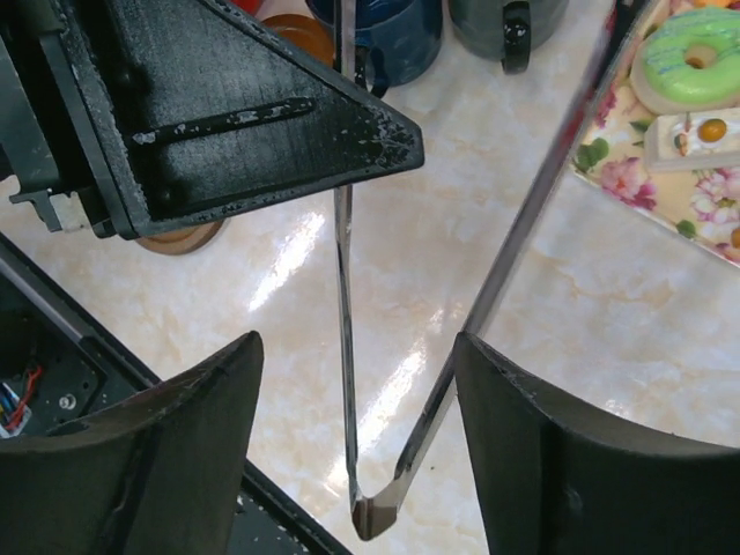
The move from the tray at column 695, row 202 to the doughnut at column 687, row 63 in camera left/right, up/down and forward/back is 1.6 centimeters to the left, 8.5 centimeters up and 1.5 centimeters back.
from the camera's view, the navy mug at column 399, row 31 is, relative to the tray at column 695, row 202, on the left.
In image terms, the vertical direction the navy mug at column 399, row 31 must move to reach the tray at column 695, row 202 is down.
